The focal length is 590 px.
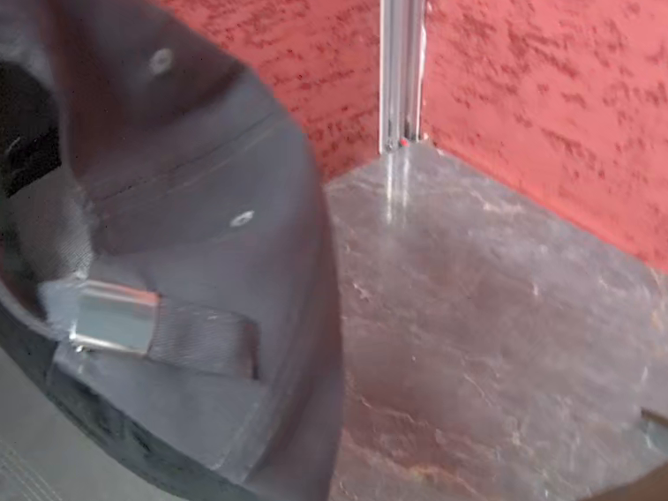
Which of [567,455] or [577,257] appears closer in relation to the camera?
[567,455]

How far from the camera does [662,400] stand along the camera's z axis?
16.13 inches

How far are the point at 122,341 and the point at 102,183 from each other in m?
0.05

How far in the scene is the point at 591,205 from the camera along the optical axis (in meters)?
0.57

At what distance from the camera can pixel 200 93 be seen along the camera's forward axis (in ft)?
0.72

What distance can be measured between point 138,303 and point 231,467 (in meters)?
0.06

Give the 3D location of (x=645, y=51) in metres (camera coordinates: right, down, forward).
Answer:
(0.231, -0.135, 0.485)

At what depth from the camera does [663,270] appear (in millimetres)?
536

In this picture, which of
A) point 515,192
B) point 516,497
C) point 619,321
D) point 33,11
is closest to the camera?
point 33,11

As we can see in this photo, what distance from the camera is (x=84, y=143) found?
0.18 meters

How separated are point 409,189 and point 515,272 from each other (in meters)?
0.15

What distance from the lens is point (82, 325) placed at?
0.538 feet

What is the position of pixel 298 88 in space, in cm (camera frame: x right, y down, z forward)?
(-4.1, -15.6, 65.1)

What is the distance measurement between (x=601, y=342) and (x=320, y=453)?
12.51 inches

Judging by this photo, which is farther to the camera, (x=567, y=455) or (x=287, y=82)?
(x=287, y=82)

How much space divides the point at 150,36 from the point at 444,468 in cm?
29.1

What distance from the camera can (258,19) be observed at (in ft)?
1.94

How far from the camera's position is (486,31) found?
1.990ft

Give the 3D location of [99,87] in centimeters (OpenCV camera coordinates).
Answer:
(-7.6, -4.7, 19.1)

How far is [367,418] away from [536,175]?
1.059 ft

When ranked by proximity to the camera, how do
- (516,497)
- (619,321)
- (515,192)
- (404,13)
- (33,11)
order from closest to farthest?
(33,11)
(516,497)
(619,321)
(515,192)
(404,13)

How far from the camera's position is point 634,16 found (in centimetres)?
48.4

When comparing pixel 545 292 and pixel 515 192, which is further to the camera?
pixel 515 192
